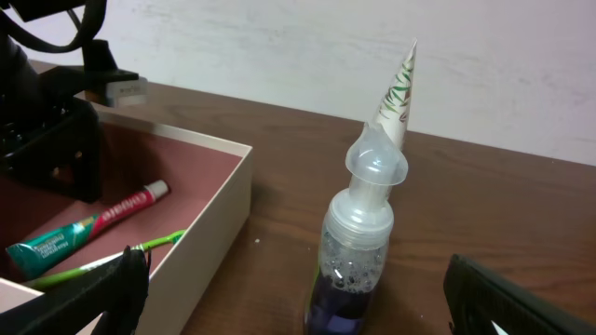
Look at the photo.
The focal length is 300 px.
Which horizontal side of the green toothbrush located at (47, 282) does the robot's hand occupy in the photo?
=> right
The gripper should line up with the toothpaste located at (35, 254); which way should it move sideways?
=> left
In the photo, which way is away from the green toothbrush located at (47, 282) for the gripper, vertically speaking?
=> up
